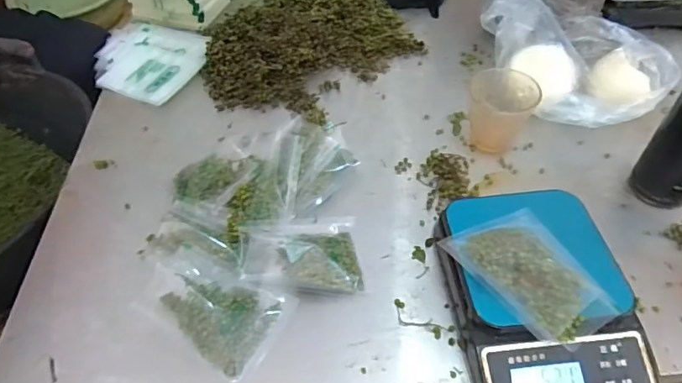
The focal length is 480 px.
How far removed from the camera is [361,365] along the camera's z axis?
1.502 feet

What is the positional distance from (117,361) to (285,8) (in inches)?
22.69

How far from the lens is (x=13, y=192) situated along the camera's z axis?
2.718 ft

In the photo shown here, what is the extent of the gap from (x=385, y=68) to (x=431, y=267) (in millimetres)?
351

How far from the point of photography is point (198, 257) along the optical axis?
51.3 cm

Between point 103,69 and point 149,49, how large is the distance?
0.255 feet

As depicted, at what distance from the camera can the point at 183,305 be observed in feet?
1.562

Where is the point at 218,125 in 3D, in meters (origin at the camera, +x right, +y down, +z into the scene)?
(-0.175, -0.095, 0.683)

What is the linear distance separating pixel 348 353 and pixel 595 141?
16.66 inches

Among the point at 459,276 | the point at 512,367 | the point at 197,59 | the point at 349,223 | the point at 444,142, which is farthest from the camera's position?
the point at 197,59

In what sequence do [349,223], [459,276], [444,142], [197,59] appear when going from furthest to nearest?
1. [197,59]
2. [444,142]
3. [349,223]
4. [459,276]

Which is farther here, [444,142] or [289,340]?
[444,142]

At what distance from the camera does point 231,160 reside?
0.573m

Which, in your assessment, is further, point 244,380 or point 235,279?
point 235,279

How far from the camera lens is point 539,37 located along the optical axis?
597 millimetres

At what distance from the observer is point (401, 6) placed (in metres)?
0.852

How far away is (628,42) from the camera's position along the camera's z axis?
62.4cm

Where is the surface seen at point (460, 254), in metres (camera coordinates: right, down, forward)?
(0.114, 0.060, 0.464)

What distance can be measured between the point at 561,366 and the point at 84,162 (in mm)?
598

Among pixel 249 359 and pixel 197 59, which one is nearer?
pixel 249 359

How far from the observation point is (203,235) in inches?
20.60

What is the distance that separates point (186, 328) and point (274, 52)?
0.421 metres

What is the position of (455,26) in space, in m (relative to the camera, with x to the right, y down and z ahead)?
(0.194, -0.280, 0.809)
